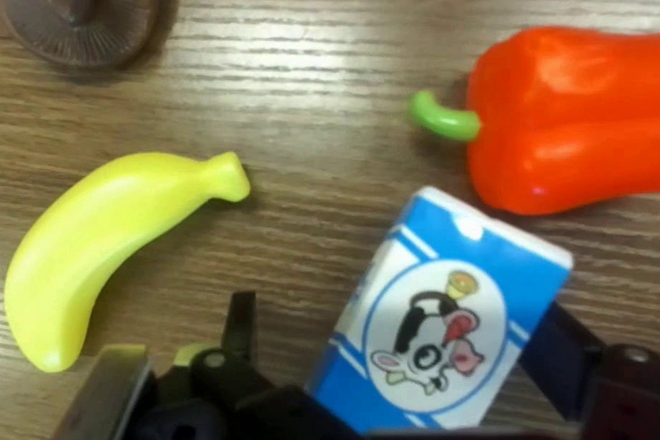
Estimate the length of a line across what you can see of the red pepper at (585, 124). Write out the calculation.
Actual span ≈ 4.3 cm
Opposite edges: (568, 28), (599, 200)
Apparent span = √((599 − 568)² + (200 − 28)²) = 175 px
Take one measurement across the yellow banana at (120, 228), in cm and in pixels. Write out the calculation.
Actual span ≈ 8.4 cm
Opposite edges: (12, 332), (192, 159)
Apparent span = √((192 − 12)² + (332 − 159)²) = 250 px
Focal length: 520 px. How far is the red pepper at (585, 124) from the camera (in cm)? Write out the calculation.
Distance from the camera = focal length × actual span ÷ apparent span = 520 × 4.3 ÷ 175 = 12.8 cm
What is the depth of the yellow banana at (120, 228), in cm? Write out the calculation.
Distance from the camera = focal length × actual span ÷ apparent span = 520 × 8.4 ÷ 250 = 17.5 cm
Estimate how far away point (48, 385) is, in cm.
19.8
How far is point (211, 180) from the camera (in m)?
0.166
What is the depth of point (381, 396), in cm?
13.2
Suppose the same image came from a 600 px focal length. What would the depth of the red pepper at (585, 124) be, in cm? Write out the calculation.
Distance from the camera = focal length × actual span ÷ apparent span = 600 × 4.3 ÷ 175 = 14.7 cm
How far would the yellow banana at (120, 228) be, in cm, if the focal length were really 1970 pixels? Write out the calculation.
Distance from the camera = focal length × actual span ÷ apparent span = 1970 × 8.4 ÷ 250 = 66.2 cm
